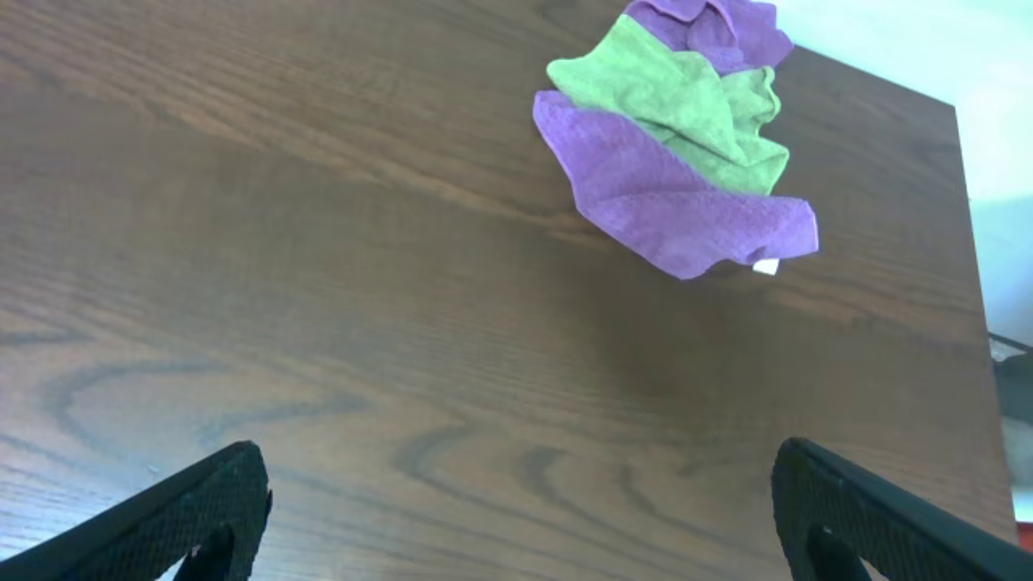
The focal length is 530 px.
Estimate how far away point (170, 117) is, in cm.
42.4
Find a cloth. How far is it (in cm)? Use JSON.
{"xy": [690, 225], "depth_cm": 44.1}
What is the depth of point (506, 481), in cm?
39.7
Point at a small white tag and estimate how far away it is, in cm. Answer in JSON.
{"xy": [765, 267], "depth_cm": 51.1}
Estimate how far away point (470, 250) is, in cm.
44.9
